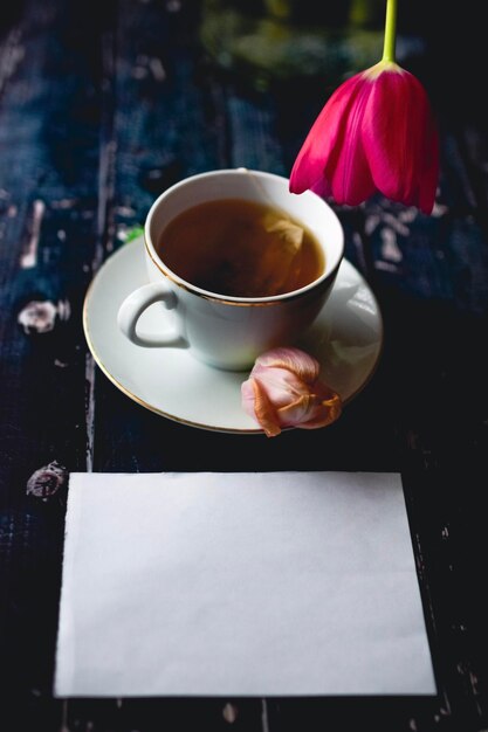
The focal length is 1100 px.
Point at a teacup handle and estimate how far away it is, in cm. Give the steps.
Position in the image: (137, 311)
Opposite edges: (136, 290), (163, 345)
Apparent span = √((163 − 136)² + (345 − 290)²) = 61 px
True span ≈ 2.8 cm
Distance from the camera = focal length × true span ÷ apparent span = 1100 × 2.8 ÷ 61 = 50.5 cm
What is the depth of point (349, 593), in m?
0.47
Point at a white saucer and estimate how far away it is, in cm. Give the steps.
Position in the image: (205, 382)
Opposite edges: (90, 347), (380, 350)
Apparent span = √((380 − 90)² + (350 − 347)²) = 290 px
True span ≈ 14.1 cm
Distance from the camera = focal length × true span ÷ apparent span = 1100 × 14.1 ÷ 290 = 53.5 cm
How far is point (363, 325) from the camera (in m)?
0.55
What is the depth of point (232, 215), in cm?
55.7
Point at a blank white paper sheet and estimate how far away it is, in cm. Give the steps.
Position in the image: (240, 587)
Opposite edges: (64, 584), (419, 594)
Apparent span = √((419 − 64)² + (594 − 584)²) = 355 px
True span ≈ 15.3 cm
Distance from the camera = focal length × true span ÷ apparent span = 1100 × 15.3 ÷ 355 = 47.4 cm
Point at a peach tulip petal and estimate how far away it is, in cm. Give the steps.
Position in the image: (288, 392)
Opposite edges: (248, 378), (339, 412)
Apparent span = √((339 − 248)² + (412 − 378)²) = 97 px
True span ≈ 4.4 cm
Distance from the camera = focal length × true span ÷ apparent span = 1100 × 4.4 ÷ 97 = 49.9 cm
